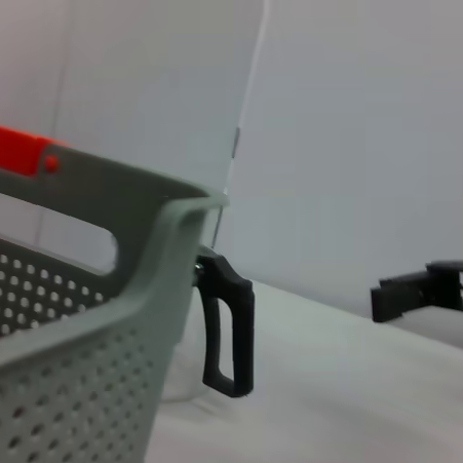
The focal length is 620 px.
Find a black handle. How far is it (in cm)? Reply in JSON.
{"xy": [219, 282], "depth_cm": 46.5}
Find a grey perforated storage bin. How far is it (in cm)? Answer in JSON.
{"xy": [15, 408], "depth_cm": 19.0}
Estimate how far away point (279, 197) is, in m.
0.87
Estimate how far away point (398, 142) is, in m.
0.80
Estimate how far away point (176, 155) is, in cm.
75.6
